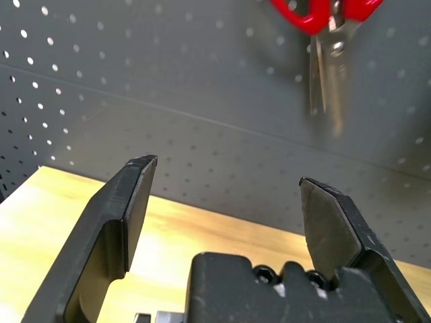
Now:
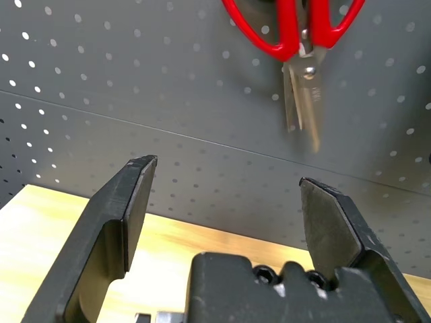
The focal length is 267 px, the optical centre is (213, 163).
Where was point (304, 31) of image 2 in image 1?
[336, 3]
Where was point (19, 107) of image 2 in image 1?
[36, 86]
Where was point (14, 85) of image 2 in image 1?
[32, 62]
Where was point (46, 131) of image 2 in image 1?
[62, 111]
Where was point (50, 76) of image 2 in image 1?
[68, 53]
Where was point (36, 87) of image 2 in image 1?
[53, 65]
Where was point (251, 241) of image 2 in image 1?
[264, 229]
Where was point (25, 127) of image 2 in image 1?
[41, 107]
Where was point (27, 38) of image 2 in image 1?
[46, 13]
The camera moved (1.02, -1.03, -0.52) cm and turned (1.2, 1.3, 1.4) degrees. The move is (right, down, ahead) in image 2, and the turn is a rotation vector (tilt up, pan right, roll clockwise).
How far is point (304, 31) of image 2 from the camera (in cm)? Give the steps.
Same point in image 1: (336, 3)
Lens distortion: small
With the camera's turn undone = (336, 3) rotated by (-1.2, -1.3, -1.4) degrees = (324, 9)
Shift in y = 9 − 31 = -22 px
Pixels from centre = 9 − 163 = -154 px
Depth = (focal length × move down − pixels from centre × move ahead) / shift = (267 × (-1.03) − (-154) × (-0.52)) / (-22) = (-275.01 − 80.08) / (-22) = -355.09 / (-22) = 16.1 cm
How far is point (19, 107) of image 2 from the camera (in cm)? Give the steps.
Same point in image 1: (36, 86)
Lens distortion: small
With the camera's turn undone = (36, 86) rotated by (-1.2, -1.3, -1.4) degrees = (26, 95)
Shift in y = 95 − 107 = -12 px
Pixels from centre = 95 − 163 = -68 px
Depth = (focal length × move down − pixels from centre × move ahead) / shift = (267 × (-1.03) − (-68) × (-0.52)) / (-12) = (-275.01 − 35.36) / (-12) = -310.37 / (-12) = 25.9 cm
